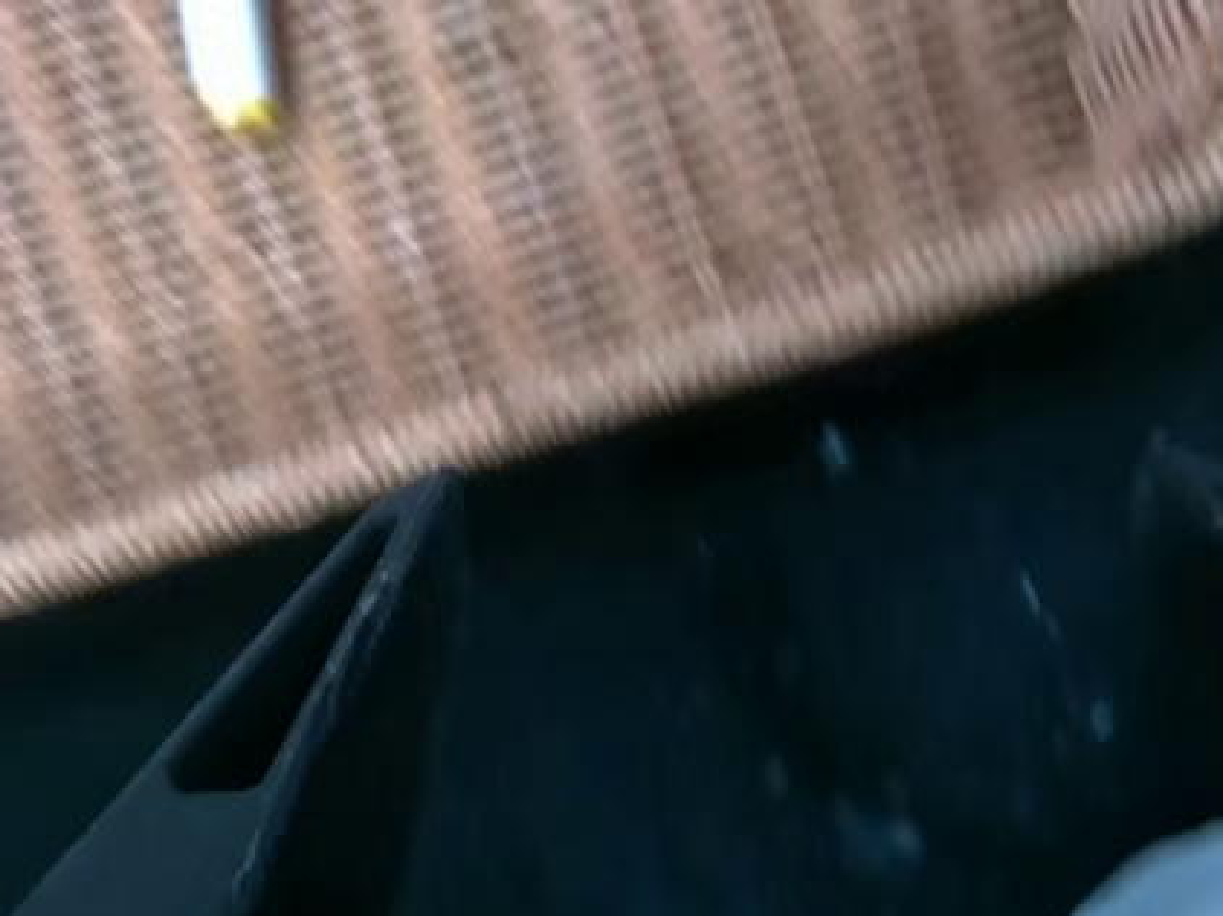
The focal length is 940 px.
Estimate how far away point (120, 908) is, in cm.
6.5
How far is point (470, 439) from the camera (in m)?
0.153
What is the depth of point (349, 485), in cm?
15.7
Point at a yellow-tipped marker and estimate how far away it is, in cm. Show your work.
Pixel: (230, 44)
Edge pixels: (188, 71), (278, 61)
Span in the image = sqrt((278 - 188)^2 + (71 - 61)^2) = 91 px
True span ≈ 1.8 cm
Depth = focal length * true span / span in the image = 940 * 1.8 / 91 = 18.6 cm
